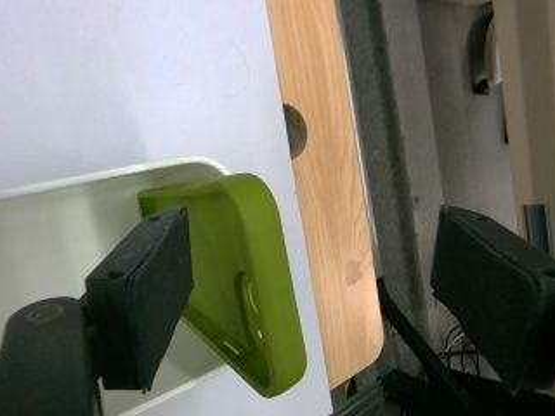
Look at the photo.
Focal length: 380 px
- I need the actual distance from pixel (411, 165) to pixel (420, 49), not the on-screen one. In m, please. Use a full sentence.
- A string stretched from pixel (411, 165) to pixel (420, 49) would measure 0.46 meters.
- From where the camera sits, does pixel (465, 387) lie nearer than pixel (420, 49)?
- Yes.
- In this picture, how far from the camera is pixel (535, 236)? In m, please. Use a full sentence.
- Seen from the camera, pixel (535, 236) lies at a depth of 1.14 meters.
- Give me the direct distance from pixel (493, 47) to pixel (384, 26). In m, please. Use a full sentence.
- The actual distance between pixel (493, 47) and pixel (384, 26) is close to 0.57 meters.
